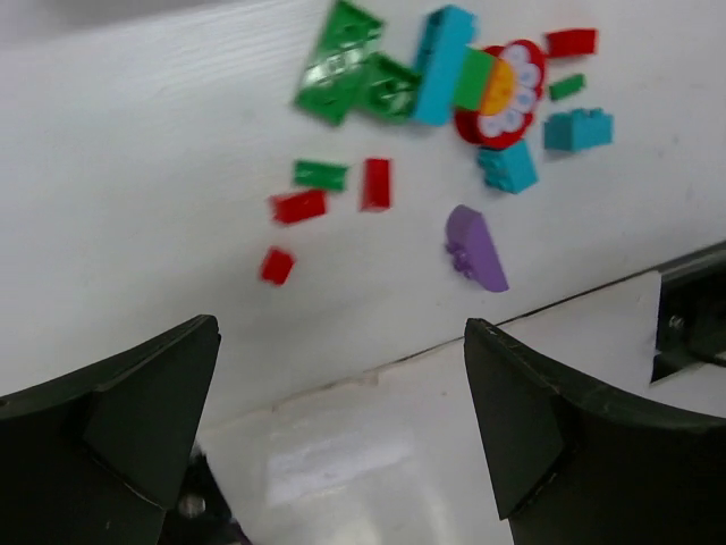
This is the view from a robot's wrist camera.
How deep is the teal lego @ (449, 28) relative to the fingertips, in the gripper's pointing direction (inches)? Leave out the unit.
7.2
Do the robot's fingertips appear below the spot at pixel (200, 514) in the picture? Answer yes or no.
no
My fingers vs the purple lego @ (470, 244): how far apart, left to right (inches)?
right: 3.2
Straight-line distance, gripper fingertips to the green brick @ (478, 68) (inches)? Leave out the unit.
7.7
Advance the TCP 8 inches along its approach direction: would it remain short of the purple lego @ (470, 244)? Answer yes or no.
no
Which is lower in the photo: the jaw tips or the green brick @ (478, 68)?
the jaw tips
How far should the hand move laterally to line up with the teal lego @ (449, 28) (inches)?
right: 2.3
